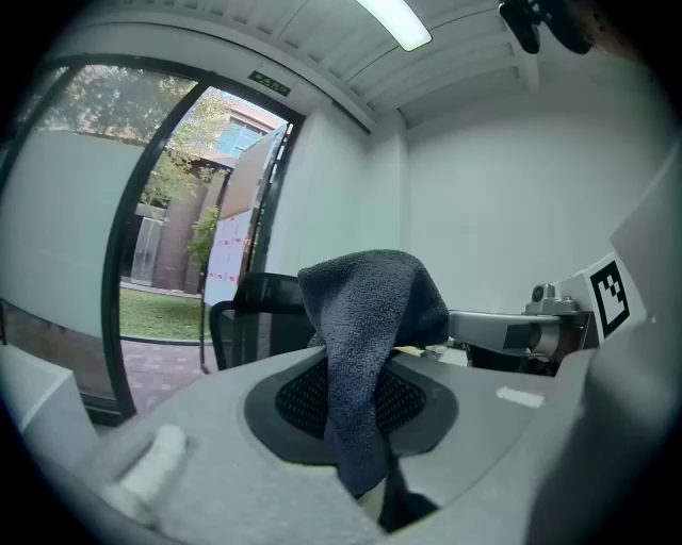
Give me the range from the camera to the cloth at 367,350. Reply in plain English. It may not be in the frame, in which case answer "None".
77 mm from the camera.
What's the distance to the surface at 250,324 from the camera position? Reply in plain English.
The depth is 581 mm.
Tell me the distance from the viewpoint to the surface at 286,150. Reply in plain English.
Depth: 1043 mm.
